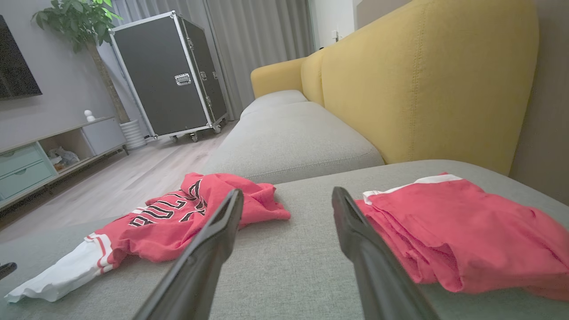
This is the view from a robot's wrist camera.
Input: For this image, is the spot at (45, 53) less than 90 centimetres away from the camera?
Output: Nope
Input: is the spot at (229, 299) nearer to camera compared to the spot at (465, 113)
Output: Yep
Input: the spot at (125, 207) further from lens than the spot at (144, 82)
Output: Nope
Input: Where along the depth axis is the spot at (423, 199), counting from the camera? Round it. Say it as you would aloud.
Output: Twenty-four centimetres
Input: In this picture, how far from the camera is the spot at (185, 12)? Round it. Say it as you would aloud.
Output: Three hundred sixteen centimetres
